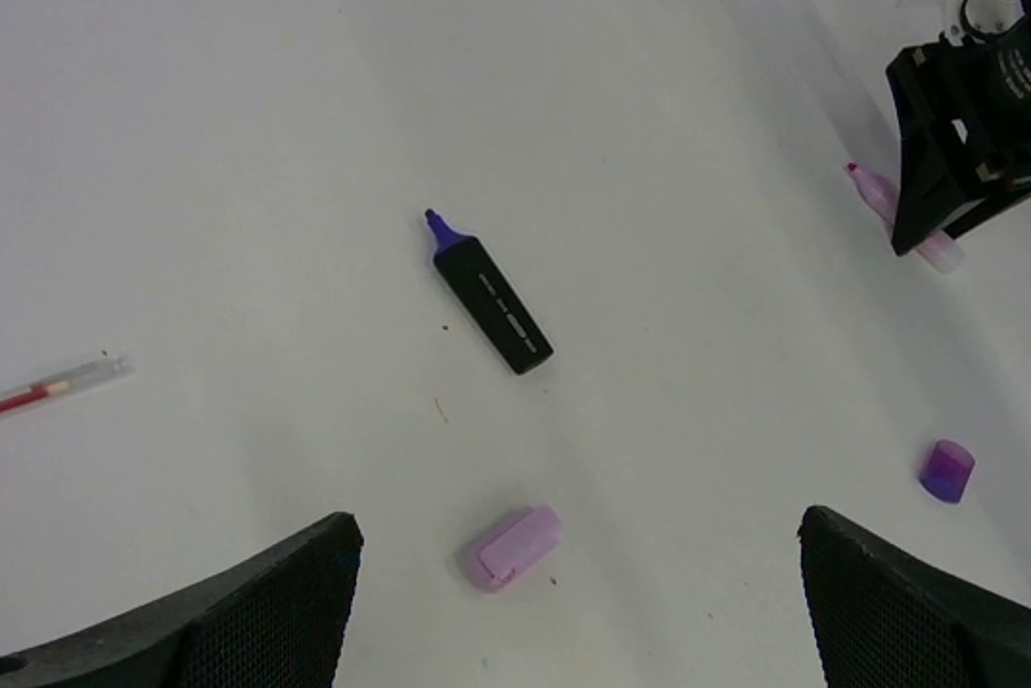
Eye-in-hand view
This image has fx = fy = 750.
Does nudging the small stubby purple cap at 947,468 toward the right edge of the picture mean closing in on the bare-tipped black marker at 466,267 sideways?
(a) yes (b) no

b

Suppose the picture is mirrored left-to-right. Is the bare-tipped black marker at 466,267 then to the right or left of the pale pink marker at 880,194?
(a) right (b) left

a

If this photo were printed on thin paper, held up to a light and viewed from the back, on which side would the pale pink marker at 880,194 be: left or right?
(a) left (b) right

a

